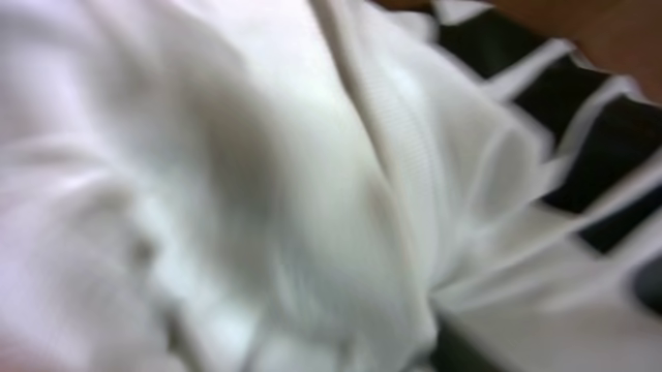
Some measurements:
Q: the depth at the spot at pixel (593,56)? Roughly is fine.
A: 39 cm.
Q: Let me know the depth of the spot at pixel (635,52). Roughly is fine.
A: 35 cm.
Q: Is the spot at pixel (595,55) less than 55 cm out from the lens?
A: Yes.
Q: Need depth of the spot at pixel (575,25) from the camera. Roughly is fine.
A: 38 cm.
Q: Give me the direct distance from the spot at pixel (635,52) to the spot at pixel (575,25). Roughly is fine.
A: 7 cm.
